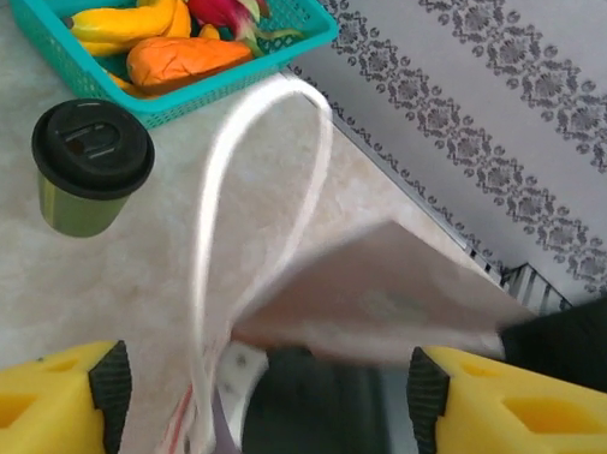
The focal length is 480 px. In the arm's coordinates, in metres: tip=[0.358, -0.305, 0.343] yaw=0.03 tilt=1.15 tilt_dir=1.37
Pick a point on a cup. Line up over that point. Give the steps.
Cup: at (94, 151)
Spot straight below the gripper: below the image
Gap right in the image ~ -0.042 m
Gap up in the image ~ 0.201 m
Image right, in the arm's axes = (cos(yaw), sin(yaw)) = (cos(0.03), sin(0.03)) = (1.000, 0.030)
Image up, in the arm's axes = (-sin(yaw), cos(yaw)) = (-0.030, 1.000)
Move = gap right * image right + gap up * image up = -0.042 * (1.000, 0.030) + 0.201 * (-0.030, 1.000) = (-0.048, 0.200) m
Goal = tip + move = (0.358, -0.305) + (-0.048, 0.200) = (0.310, -0.105) m
Distance to move = sqrt((-0.048)**2 + 0.200**2) = 0.206 m
Lined up already (within 0.02 m)? 0.206 >= 0.02, so no
